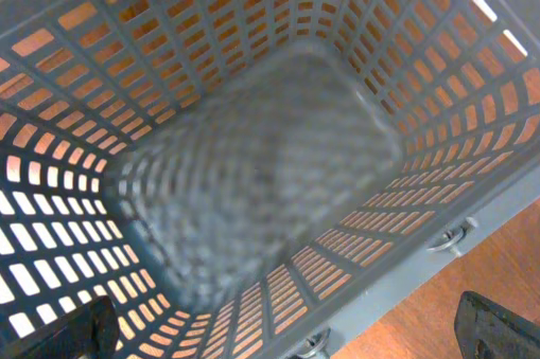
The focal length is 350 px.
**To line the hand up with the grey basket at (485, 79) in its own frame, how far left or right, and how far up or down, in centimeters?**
right by 17, up by 3

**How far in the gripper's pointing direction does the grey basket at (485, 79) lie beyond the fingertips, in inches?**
9

